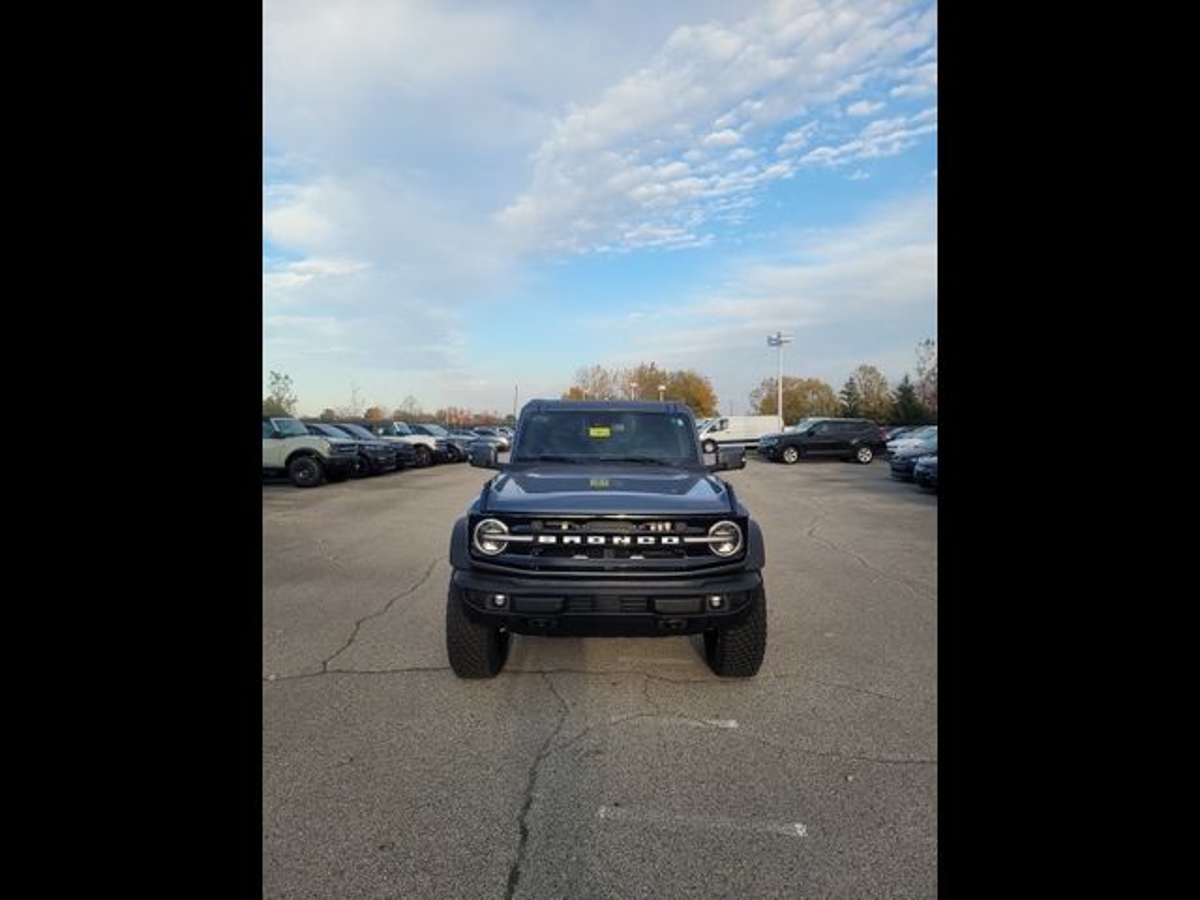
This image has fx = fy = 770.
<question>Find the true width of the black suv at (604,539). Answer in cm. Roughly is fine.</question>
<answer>199 centimetres</answer>
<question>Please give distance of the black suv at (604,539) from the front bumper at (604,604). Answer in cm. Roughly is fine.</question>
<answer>42 centimetres</answer>
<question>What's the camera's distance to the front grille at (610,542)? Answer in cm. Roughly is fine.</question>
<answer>485 centimetres</answer>
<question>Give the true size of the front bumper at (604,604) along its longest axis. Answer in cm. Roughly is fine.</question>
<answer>184 centimetres</answer>
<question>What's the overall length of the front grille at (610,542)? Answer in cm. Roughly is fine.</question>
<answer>172 centimetres</answer>
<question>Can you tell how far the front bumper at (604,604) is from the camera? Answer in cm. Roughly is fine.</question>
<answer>468 centimetres</answer>
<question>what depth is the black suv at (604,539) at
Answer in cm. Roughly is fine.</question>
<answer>485 centimetres</answer>
